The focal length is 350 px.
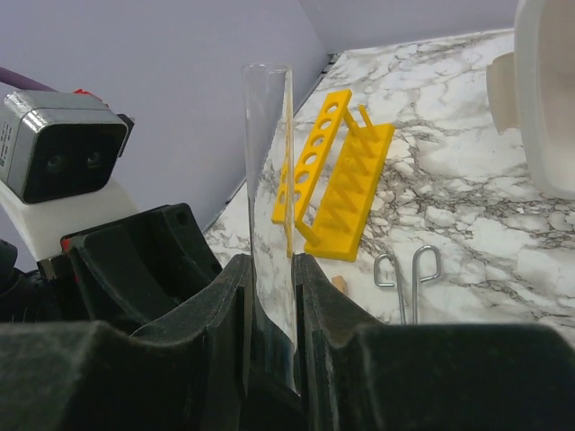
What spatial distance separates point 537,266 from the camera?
0.338m

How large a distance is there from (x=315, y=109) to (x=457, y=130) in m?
0.301

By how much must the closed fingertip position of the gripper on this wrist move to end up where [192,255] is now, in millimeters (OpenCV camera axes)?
(-43, 0, 30)

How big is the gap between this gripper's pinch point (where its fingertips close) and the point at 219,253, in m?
0.479

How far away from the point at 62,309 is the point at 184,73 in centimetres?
57.0

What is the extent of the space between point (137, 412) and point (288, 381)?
11.2cm

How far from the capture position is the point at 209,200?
28.47 inches

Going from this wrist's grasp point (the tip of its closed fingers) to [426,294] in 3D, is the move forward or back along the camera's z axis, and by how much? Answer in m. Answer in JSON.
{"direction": "forward", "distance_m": 0.233}

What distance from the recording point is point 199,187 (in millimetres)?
701

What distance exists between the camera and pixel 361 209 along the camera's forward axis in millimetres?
479

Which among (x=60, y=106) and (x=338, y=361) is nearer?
(x=338, y=361)

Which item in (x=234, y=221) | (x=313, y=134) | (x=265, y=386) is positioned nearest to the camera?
(x=265, y=386)

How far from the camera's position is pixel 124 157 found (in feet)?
1.964

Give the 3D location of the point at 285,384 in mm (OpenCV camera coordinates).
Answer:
(-2, 69, 146)

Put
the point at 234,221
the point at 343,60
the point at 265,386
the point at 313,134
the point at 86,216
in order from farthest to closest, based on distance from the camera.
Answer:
1. the point at 343,60
2. the point at 234,221
3. the point at 313,134
4. the point at 86,216
5. the point at 265,386

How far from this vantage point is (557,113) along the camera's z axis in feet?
1.271

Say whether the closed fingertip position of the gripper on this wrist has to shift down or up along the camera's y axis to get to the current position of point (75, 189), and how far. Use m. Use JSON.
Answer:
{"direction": "up", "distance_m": 0.033}

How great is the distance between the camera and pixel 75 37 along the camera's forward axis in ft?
1.689

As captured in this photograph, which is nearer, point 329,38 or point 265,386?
point 265,386

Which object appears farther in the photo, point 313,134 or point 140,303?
point 313,134

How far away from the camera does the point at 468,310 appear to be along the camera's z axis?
350 mm

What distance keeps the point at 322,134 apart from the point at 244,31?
343 millimetres

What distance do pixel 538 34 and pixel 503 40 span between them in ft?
1.106

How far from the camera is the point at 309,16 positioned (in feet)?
2.518

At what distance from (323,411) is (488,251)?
367 mm

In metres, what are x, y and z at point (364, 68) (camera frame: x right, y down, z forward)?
(0.147, -0.293, 0.692)

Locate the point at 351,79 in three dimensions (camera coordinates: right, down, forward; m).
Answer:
(0.122, -0.273, 0.695)
